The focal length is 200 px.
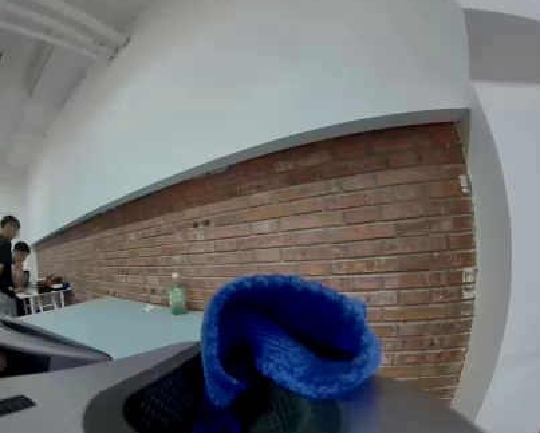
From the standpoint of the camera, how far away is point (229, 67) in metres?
0.784

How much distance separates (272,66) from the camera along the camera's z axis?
2.367ft

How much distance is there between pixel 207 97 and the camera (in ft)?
2.667

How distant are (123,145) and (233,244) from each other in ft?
3.014

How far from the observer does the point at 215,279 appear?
2.966 feet

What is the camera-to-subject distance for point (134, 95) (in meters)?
1.006

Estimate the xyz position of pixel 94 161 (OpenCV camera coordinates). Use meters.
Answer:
(-1.257, -0.456, 1.132)

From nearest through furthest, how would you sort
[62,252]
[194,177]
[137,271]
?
[194,177] → [137,271] → [62,252]

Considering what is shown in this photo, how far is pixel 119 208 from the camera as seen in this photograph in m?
1.199

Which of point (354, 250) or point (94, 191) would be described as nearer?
point (354, 250)

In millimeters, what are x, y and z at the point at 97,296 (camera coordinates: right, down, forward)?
(-1511, 704, 1288)

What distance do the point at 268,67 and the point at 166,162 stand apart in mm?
602

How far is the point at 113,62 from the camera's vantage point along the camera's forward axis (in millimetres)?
1174

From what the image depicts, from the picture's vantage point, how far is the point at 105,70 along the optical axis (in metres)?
1.214

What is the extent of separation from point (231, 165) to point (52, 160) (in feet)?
8.307

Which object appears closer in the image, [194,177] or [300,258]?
[300,258]

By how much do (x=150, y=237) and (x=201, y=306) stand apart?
526 millimetres

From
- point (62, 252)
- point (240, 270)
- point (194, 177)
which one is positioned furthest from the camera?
point (62, 252)

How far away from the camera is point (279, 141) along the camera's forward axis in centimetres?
72.3

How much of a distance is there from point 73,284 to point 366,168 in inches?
109.89

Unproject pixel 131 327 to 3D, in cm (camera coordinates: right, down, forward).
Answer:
(-59.3, 49.4, 67.5)

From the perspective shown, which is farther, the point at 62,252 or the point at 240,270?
the point at 62,252

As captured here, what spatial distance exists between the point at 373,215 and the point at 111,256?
1.656m
